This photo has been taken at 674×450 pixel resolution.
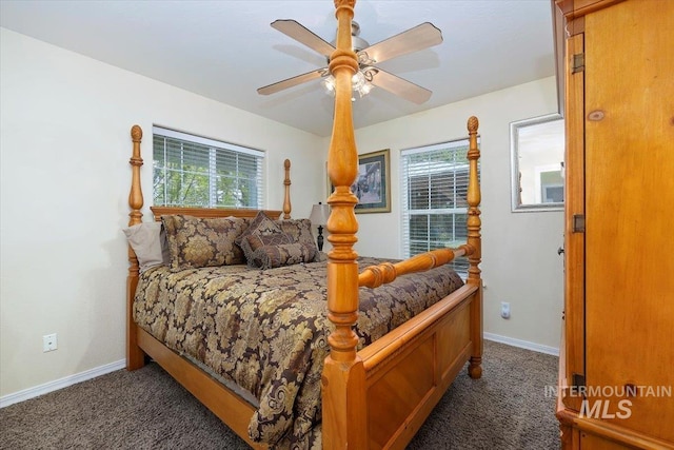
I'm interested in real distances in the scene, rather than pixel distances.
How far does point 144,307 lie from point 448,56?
2938 mm

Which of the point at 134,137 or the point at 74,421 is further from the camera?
the point at 134,137

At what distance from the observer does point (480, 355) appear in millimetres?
2174

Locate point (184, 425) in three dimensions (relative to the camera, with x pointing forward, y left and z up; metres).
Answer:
(1.66, 0.87, -1.14)

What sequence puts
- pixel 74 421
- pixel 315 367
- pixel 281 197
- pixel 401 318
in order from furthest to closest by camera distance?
pixel 281 197, pixel 74 421, pixel 401 318, pixel 315 367

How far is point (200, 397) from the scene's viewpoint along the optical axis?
1.57 m

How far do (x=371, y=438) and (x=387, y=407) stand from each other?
0.13 metres

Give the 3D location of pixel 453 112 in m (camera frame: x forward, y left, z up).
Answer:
(3.07, -1.22, 1.18)

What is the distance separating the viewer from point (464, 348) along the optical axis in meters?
2.02

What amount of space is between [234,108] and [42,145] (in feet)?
5.40

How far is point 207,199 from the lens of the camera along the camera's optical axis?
3.06 meters

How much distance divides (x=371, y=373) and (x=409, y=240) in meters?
2.61

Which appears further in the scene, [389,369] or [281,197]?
[281,197]

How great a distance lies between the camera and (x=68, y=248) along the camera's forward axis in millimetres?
2145

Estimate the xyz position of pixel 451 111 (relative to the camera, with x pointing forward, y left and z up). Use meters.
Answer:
(3.08, -1.21, 1.20)

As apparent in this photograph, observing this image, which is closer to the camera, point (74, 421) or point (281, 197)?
point (74, 421)

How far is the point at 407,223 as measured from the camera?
3.52 metres

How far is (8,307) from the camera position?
6.27 feet

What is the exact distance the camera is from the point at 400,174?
352 centimetres

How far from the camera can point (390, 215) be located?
3.59m

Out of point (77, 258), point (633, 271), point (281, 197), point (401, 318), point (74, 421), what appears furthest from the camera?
point (281, 197)

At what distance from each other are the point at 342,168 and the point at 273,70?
1.97m

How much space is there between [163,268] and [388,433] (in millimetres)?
1949
